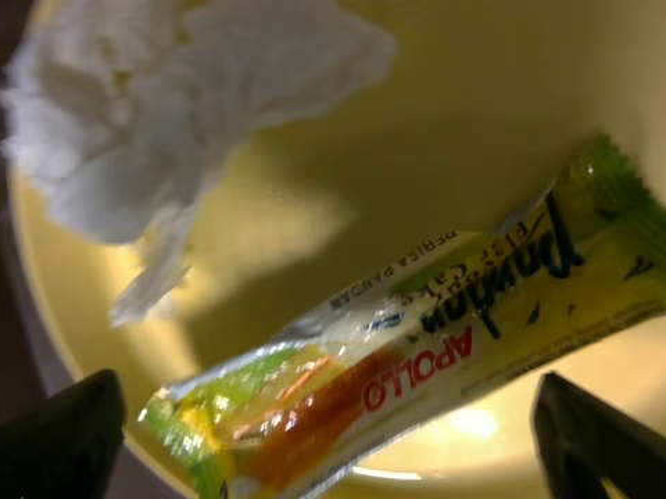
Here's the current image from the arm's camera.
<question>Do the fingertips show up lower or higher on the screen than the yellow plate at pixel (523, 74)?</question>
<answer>lower</answer>
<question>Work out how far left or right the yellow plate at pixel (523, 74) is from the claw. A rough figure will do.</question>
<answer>right 45 mm</answer>
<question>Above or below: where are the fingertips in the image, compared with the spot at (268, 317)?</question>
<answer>below</answer>
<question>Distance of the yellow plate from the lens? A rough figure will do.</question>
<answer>about 102 mm</answer>
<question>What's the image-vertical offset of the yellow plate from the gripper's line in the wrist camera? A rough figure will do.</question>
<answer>up 65 mm</answer>
